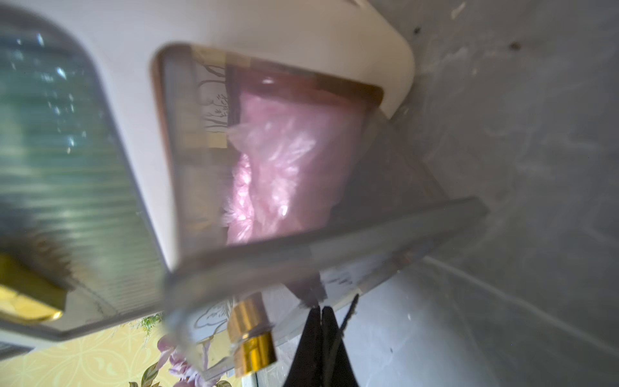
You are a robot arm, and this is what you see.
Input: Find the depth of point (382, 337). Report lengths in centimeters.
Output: Estimated at 11.4 cm.
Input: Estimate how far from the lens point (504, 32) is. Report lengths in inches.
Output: The camera is 2.4 in from point (504, 32).
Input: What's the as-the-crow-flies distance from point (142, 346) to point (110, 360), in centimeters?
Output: Looks like 6.6 cm.
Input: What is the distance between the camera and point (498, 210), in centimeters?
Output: 6.6 cm from the camera.
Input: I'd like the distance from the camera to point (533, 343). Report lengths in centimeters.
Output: It's roughly 6.2 cm from the lens.
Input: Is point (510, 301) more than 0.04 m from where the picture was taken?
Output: yep
